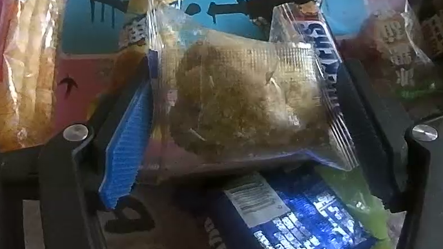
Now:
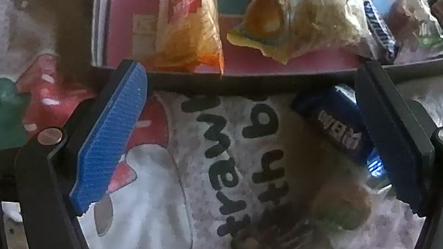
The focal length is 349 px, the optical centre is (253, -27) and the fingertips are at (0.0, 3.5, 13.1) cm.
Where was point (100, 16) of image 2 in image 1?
out of view
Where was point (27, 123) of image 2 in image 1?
out of view
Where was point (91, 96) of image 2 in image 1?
out of view
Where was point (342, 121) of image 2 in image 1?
[229, 246]
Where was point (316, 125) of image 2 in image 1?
[203, 232]
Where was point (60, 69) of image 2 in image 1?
out of view
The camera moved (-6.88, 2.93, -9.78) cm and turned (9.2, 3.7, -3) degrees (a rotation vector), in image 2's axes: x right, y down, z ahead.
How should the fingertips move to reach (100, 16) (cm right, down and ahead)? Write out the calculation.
In image 1: out of view, so can't triangulate
Depth by eye ≈ 18.8 cm
Right of the camera ≈ -8.9 cm
Down from the camera ≈ 2.5 cm
From the fingertips = (right, down, depth) - fingertips = (-8.9, 2.5, 18.8) - (0.0, 3.5, 13.1) = (-8.9, -1.0, 5.7) cm
Between the fingers? no
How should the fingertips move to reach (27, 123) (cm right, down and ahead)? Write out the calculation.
In image 1: out of view, so can't triangulate
Depth by eye ≈ 13.6 cm
Right of the camera ≈ -11.4 cm
Down from the camera ≈ 7.5 cm
From the fingertips = (right, down, depth) - fingertips = (-11.4, 7.5, 13.6) - (0.0, 3.5, 13.1) = (-11.4, 4.0, 0.5) cm
Between the fingers? no
